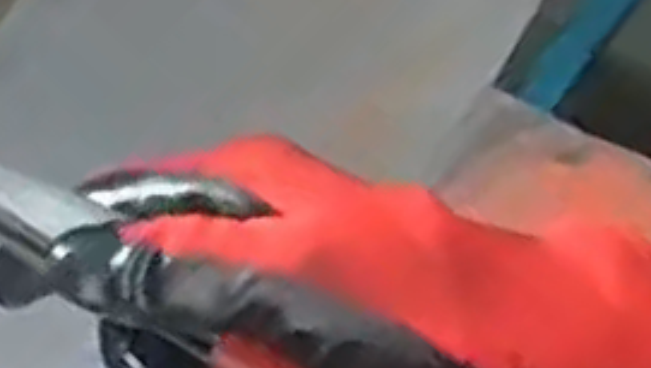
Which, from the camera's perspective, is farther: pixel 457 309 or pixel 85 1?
pixel 85 1

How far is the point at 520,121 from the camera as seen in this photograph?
0.585 m

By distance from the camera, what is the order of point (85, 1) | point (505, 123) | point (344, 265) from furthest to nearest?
point (85, 1) → point (505, 123) → point (344, 265)

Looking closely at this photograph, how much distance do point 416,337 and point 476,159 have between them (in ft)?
0.843

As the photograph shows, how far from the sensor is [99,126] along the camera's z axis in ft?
2.542

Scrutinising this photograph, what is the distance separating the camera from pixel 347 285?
337 millimetres

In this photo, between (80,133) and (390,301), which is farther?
(80,133)

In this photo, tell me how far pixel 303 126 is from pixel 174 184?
0.382 m

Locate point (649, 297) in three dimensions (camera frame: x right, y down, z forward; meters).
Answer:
(0.075, 0.026, 0.352)

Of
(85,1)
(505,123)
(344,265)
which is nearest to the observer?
(344,265)

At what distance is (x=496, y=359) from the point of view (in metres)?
0.347

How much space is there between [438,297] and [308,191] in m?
0.041

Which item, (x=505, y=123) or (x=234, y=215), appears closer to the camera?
(x=234, y=215)

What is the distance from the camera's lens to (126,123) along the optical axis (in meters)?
0.773

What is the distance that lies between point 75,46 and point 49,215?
40.3 centimetres

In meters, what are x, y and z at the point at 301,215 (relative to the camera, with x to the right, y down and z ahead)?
(-0.006, 0.007, 0.350)

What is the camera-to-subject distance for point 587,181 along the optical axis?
58.0 cm

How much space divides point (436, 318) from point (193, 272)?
5.7 centimetres

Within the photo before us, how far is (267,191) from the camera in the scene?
36.0cm

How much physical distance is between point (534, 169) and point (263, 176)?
24.1cm

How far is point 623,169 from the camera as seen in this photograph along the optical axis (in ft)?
1.896

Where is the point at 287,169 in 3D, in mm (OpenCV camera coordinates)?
(-10, -4, 367)

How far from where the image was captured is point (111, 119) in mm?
771
